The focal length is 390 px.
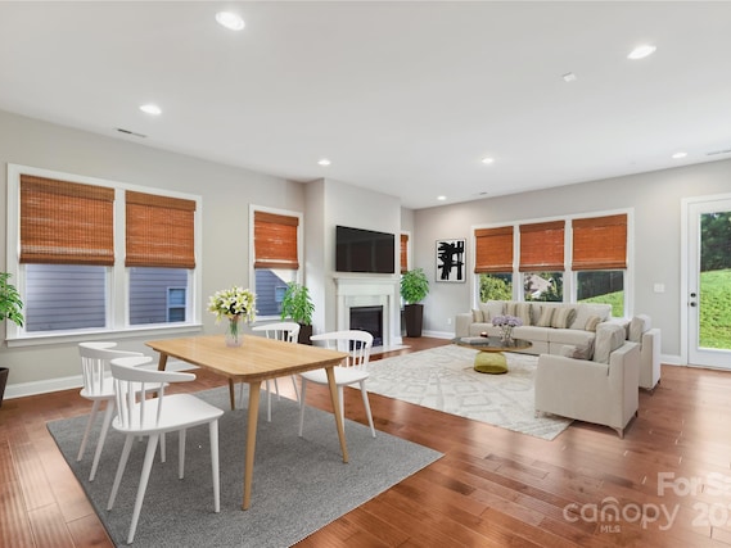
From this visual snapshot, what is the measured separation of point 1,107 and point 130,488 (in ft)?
12.7

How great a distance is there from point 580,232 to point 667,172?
56.4 inches

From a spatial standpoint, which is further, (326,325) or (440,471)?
(326,325)

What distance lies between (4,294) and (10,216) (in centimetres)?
80

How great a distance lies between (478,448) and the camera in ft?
9.01

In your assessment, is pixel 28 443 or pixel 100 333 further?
pixel 100 333

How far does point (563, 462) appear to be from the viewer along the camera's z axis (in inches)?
98.6

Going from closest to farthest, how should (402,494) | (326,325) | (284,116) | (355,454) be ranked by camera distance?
(402,494)
(355,454)
(284,116)
(326,325)

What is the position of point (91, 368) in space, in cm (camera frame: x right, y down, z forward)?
(-171, 59, 250)

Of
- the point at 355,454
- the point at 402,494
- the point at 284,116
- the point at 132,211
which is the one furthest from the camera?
the point at 132,211

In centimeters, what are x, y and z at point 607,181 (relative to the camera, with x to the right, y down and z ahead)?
(390, -149, 614)

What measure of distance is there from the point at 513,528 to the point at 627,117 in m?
3.86

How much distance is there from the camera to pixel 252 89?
3.36 m

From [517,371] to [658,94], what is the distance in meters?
3.34

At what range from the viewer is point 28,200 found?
13.4ft

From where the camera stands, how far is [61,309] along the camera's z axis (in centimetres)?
442

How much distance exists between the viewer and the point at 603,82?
3.10 metres

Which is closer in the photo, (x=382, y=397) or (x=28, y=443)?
(x=28, y=443)

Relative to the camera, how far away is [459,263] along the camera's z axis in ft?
26.4

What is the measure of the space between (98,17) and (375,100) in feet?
6.67

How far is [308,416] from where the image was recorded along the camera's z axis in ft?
11.2

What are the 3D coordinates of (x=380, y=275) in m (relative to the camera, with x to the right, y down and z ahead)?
(0.29, 0.02, 7.15)

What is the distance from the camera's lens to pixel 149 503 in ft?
6.91
